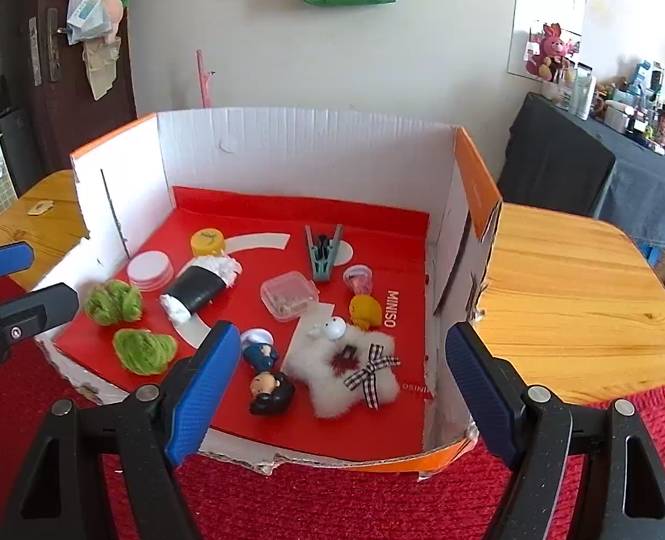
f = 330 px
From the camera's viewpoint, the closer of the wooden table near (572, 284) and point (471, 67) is the wooden table near (572, 284).
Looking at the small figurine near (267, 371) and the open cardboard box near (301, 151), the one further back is the open cardboard box.
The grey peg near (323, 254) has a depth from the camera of 26.3 cm.
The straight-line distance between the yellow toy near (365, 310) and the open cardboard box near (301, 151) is 14.1 cm.
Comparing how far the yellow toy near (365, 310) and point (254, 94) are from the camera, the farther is point (254, 94).
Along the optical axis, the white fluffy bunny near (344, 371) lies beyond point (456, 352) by 6.8 cm.
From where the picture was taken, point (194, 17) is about 99.6 cm away.
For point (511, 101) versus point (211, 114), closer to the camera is point (211, 114).
